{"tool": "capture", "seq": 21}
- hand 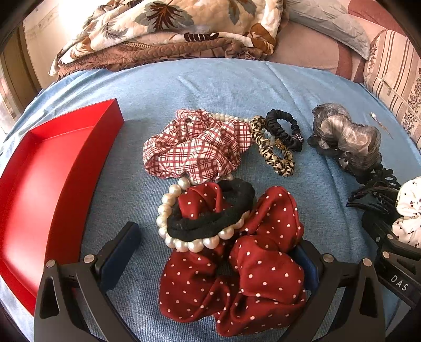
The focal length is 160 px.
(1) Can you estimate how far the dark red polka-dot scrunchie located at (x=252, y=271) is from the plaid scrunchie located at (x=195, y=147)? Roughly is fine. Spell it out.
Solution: Nine centimetres
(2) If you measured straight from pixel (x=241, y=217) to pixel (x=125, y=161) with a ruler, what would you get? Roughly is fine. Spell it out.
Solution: Twelve centimetres
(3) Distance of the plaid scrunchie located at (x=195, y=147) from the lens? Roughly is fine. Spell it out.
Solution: Eleven centimetres
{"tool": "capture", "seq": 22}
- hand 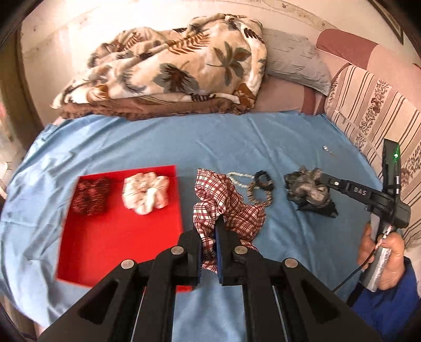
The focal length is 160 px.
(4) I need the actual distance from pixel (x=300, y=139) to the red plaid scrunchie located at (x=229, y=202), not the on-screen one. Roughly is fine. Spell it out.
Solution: Forty-seven centimetres
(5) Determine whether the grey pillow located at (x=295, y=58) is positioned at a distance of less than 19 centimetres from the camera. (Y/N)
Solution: N
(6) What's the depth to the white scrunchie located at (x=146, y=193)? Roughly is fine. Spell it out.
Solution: Twenty-seven centimetres
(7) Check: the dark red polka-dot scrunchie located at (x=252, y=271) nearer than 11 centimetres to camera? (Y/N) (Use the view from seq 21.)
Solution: Y
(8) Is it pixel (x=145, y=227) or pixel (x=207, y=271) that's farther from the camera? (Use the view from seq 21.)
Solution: Pixel (x=145, y=227)
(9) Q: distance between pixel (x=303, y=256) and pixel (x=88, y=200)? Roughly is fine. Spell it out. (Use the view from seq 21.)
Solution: Seventeen centimetres
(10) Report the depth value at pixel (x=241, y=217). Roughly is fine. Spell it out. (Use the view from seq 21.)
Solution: Nine centimetres
